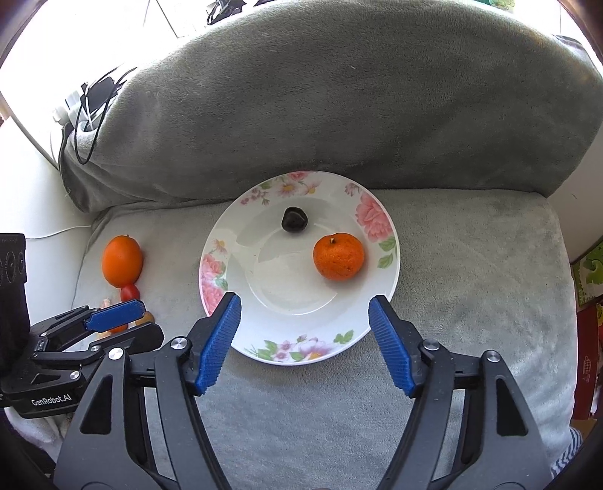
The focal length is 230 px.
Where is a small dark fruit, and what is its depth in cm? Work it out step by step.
Pixel: (294, 219)
Edge pixels: (290, 233), (299, 208)
Size in pixels = sqrt((299 - 290)^2 + (233 - 208)^2) = 27 px
Real size ≈ 2.6 cm
Depth = focal length * real size / size in pixels = 230 * 2.6 / 27 = 22.1 cm
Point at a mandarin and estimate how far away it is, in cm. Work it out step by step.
Pixel: (338, 256)
Edge pixels: (313, 263), (365, 250)
Size in pixels = sqrt((365 - 313)^2 + (263 - 250)^2) = 54 px
Real size ≈ 4.1 cm
Depth = focal length * real size / size in pixels = 230 * 4.1 / 54 = 17.5 cm
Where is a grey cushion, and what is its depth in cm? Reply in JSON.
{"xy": [470, 271], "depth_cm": 16.6}
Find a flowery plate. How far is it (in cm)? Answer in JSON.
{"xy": [222, 271], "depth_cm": 21.2}
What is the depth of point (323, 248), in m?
0.18
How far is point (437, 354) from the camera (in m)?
0.06
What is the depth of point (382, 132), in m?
0.17
